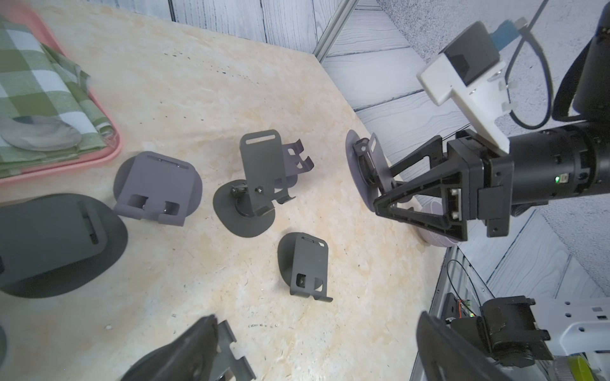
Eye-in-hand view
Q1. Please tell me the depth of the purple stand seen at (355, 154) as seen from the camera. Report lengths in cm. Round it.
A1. 22 cm

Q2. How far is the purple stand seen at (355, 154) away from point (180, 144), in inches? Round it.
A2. 9 in

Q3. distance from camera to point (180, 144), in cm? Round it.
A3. 29 cm

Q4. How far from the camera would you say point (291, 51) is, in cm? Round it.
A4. 62 cm

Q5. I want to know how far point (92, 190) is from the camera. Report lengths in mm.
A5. 208 mm

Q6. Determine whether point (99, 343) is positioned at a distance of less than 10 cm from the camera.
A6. no

